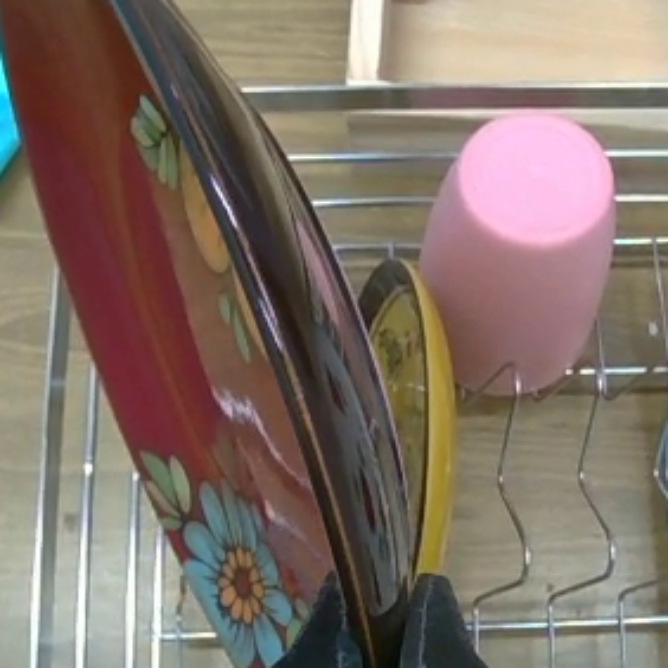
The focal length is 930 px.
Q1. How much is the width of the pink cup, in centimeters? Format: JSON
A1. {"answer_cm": 6.3}

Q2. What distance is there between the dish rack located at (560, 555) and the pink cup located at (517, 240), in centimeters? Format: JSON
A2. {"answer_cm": 16.1}

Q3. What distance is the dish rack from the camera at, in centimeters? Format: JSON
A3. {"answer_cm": 41.4}

